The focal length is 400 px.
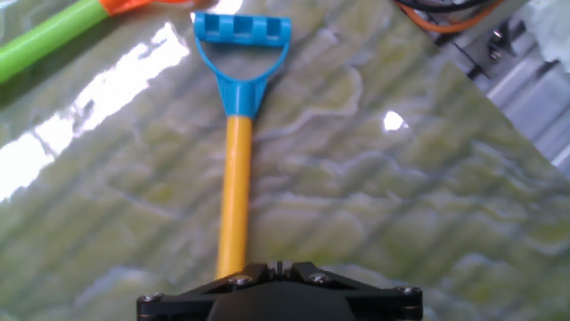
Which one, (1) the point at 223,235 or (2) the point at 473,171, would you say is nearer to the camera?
(1) the point at 223,235

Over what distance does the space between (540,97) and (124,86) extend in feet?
1.15

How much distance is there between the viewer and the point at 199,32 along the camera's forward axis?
0.32 m

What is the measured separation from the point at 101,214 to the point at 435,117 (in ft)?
0.94

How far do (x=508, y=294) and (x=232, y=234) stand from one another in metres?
0.23

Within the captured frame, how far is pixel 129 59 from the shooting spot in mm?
334

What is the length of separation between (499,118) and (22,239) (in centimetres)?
40.0

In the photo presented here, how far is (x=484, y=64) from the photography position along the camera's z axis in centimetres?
34.4

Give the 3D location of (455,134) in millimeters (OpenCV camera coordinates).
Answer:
(141, -19, 338)

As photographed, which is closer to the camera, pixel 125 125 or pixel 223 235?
pixel 223 235

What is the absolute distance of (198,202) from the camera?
1.069 feet

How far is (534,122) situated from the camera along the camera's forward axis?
34.2 cm

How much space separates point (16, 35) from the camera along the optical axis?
332mm

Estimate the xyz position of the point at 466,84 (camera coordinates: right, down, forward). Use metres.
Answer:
(0.151, -0.061, 0.343)

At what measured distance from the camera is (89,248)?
12.59 inches

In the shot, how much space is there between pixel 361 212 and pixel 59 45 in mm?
277

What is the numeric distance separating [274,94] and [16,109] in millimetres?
210

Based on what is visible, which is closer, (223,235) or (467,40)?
(223,235)

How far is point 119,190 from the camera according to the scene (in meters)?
0.33

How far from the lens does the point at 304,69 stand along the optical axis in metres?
0.34

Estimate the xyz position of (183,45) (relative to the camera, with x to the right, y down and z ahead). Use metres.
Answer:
(-0.087, -0.093, 0.337)
